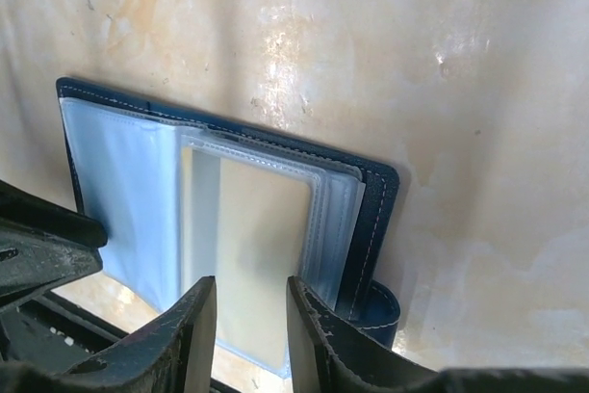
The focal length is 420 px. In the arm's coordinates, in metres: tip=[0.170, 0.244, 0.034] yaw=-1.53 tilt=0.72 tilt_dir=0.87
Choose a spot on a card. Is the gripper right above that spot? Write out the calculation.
Card: at (247, 223)
Spot straight below the gripper: (269, 268)
Gap right in the picture ≈ -0.009 m
Gap up in the picture ≈ 0.016 m
Picture right, in the arm's axes = (cos(yaw), sin(yaw)) = (cos(-1.53), sin(-1.53)) = (0.041, -0.999)
Picture up, in the arm's axes = (-sin(yaw), cos(yaw)) = (0.999, 0.041)
Move = gap right × picture right + gap up × picture up = -0.009 × (0.041, -0.999) + 0.016 × (0.999, 0.041) = (0.016, 0.010) m
Goal = tip + move = (0.170, 0.244) + (0.016, 0.010) = (0.186, 0.254) m
Length of the move = √(0.016² + 0.010²) = 0.019 m
Lined up (within 0.02 m)? 0.019 < 0.02, so yes
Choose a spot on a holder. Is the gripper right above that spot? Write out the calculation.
Holder: at (378, 200)
Spot straight below the gripper: (269, 268)
Gap right in the picture ≈ 0.037 m
Gap up in the picture ≈ 0.034 m
Picture right, in the arm's axes = (cos(yaw), sin(yaw)) = (cos(-1.53), sin(-1.53)) = (0.041, -0.999)
Picture up, in the arm's axes = (-sin(yaw), cos(yaw)) = (0.999, 0.041)
Move = gap right × picture right + gap up × picture up = 0.037 × (0.041, -0.999) + 0.034 × (0.999, 0.041) = (0.035, -0.036) m
Goal = tip + move = (0.170, 0.244) + (0.035, -0.036) = (0.205, 0.208) m
Length of the move = √(0.035² + (-0.036)²) = 0.050 m
Lined up (within 0.02 m)? 0.050 ≥ 0.02, so no
